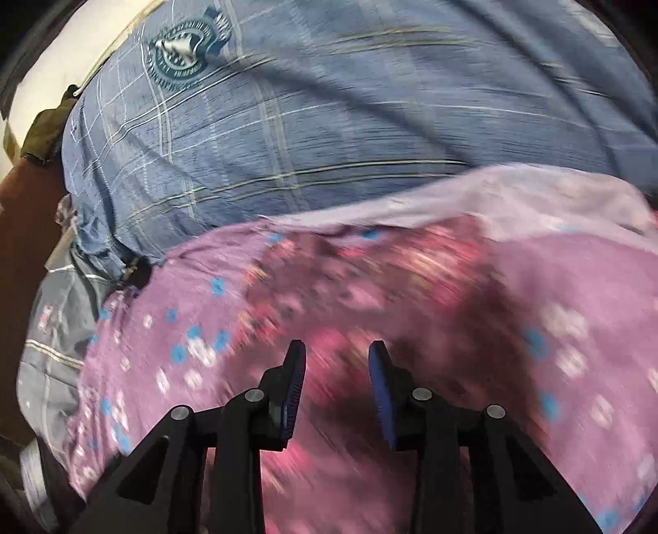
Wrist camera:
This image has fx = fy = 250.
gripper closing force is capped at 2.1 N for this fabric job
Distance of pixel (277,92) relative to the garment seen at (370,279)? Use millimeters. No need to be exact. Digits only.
228
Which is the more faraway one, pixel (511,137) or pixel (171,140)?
pixel (171,140)
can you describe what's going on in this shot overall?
a black two-fingered gripper is open over a heap of crumpled fabric. the nearest piece is purple-pink with a floral pattern, and behind it is a blue plaid piece with a round logo on it. there's also some greyish fabric at the left, and parts of the image look a bit blurry.
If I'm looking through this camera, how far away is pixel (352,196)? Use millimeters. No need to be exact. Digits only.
277
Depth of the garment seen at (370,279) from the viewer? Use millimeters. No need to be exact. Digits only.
191
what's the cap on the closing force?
2.1 N
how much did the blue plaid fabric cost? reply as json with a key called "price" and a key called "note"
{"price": null, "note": "can't tell the price from a photo"}
